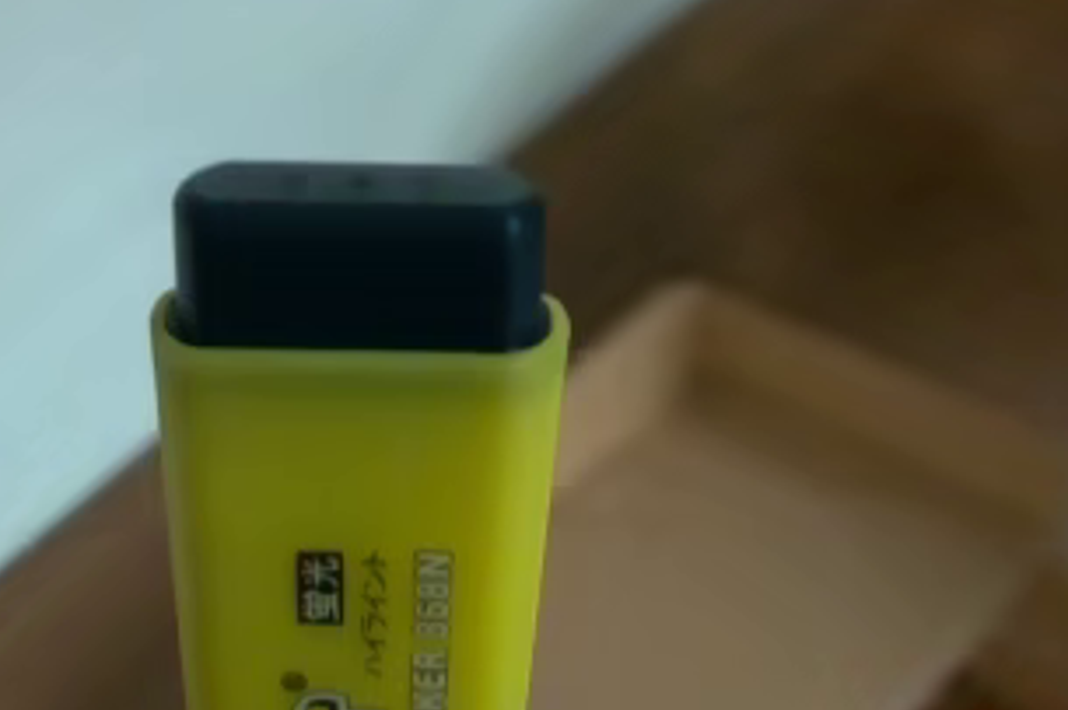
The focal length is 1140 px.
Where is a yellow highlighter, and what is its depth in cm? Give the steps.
Location: (358, 323)
Edges: (180, 591), (537, 591)
Apparent span = 537 - 180 = 357 px
Real span: about 2.4 cm
Distance from the camera = focal length * real span / apparent span = 1140 * 2.4 / 357 = 7.7 cm
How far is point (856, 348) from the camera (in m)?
0.491
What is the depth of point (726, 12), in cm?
60.6
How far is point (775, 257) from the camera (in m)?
0.520
